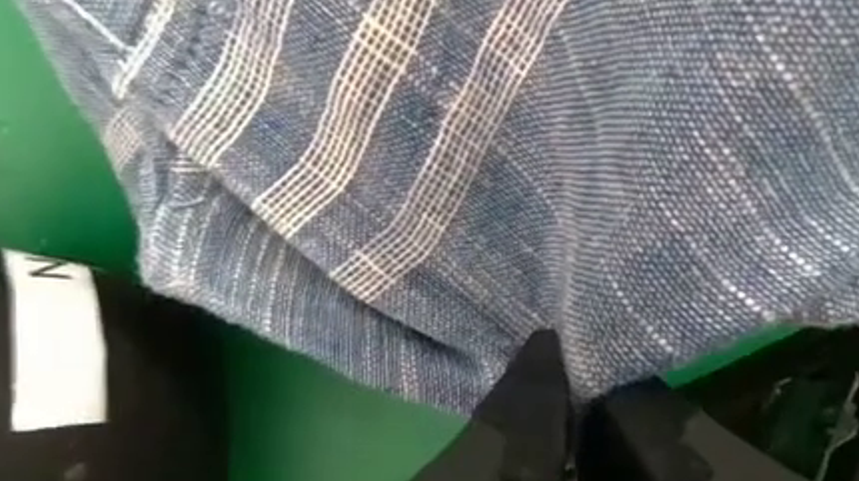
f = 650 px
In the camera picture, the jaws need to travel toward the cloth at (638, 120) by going up.
